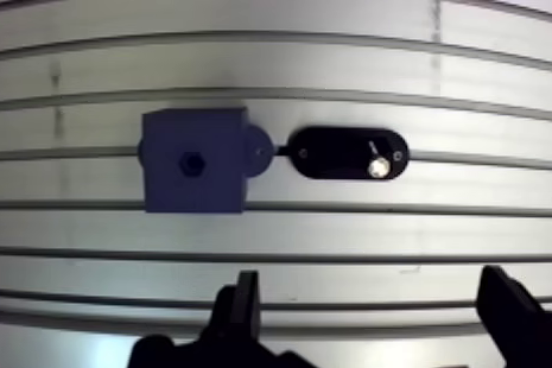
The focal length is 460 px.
- Give me the width of the black oval holder at 348,152, please.
[a] 2 inches
[b] 4 inches
[c] 3 inches
[d] 6 inches
- [a] 2 inches
- Depth of the slotted table at 407,238 from the viewer?
[a] 8 inches
[b] 12 inches
[c] 24 inches
[d] 17 inches
- [d] 17 inches
- Whats the length of the black oval holder at 348,152
[a] 5 inches
[b] 3 inches
[c] 7 inches
- [a] 5 inches
- Estimate the distance that separates the bolt at 380,165 and the blue block at 194,160.
[a] 6 inches
[b] 4 inches
- [a] 6 inches
